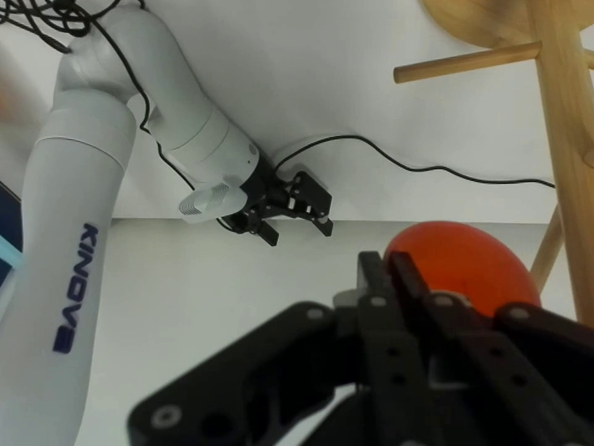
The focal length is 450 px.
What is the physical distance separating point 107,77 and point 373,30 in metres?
0.246

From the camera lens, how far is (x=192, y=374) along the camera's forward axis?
0.097 metres

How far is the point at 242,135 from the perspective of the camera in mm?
520

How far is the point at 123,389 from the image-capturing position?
627mm

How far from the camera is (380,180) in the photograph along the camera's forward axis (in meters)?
0.574

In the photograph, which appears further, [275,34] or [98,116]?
[275,34]

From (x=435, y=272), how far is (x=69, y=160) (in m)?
0.304

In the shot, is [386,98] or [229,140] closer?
[386,98]

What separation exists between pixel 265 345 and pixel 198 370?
0.017m

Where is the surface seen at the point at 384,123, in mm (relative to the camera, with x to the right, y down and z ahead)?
(96, -109, 495)

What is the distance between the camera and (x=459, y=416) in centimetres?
8.7

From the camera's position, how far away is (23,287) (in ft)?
0.991

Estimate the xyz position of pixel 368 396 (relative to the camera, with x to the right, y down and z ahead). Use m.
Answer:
(0.014, 0.033, 0.086)

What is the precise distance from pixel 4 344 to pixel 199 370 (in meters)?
0.243

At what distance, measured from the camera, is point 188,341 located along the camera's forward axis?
2.094 ft

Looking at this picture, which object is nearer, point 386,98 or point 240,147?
point 386,98

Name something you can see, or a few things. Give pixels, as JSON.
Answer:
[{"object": "wooden peg stand", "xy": [589, 192]}]

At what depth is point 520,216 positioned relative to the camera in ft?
1.910
